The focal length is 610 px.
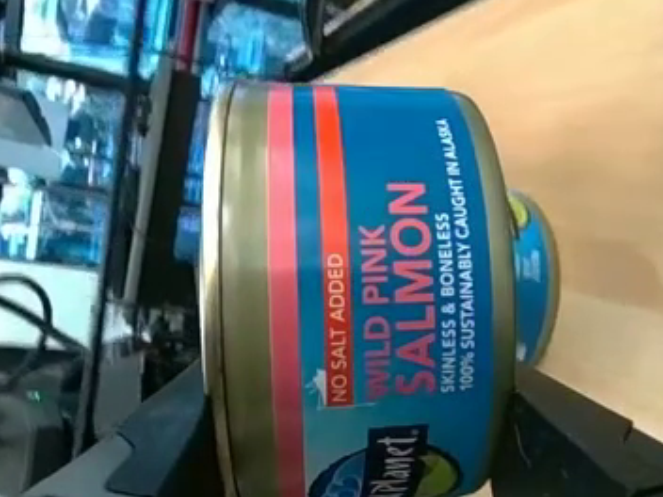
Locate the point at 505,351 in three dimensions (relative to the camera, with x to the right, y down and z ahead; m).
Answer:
(0.024, 0.015, 0.087)

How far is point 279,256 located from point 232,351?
1.4cm

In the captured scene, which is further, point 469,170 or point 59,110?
point 59,110

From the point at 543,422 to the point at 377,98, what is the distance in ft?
0.176

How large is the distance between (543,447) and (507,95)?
0.625 feet

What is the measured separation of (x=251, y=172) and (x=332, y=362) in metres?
0.028

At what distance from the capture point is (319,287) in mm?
81

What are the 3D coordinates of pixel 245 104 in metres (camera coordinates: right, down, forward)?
(-0.013, -0.022, 0.093)

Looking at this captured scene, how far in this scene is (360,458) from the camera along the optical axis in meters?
0.087

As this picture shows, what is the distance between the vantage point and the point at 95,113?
322.8 cm

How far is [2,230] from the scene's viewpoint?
3.082 meters

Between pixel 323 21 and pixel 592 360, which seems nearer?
pixel 592 360

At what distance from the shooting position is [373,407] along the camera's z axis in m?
0.084

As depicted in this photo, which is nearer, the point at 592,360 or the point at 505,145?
the point at 592,360

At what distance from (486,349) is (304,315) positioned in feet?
0.086

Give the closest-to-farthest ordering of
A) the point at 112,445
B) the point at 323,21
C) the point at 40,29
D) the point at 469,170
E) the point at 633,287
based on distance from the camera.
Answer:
the point at 112,445 < the point at 469,170 < the point at 633,287 < the point at 323,21 < the point at 40,29

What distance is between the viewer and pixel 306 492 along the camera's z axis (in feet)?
0.292

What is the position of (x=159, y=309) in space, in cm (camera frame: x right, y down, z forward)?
(-29.4, 10.5, 103.2)

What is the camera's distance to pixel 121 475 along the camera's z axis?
6.2 cm

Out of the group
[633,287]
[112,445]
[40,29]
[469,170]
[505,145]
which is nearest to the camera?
[112,445]

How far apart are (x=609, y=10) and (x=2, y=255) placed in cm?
340.0

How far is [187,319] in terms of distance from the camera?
1.033 m

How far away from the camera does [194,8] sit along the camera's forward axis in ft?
7.850
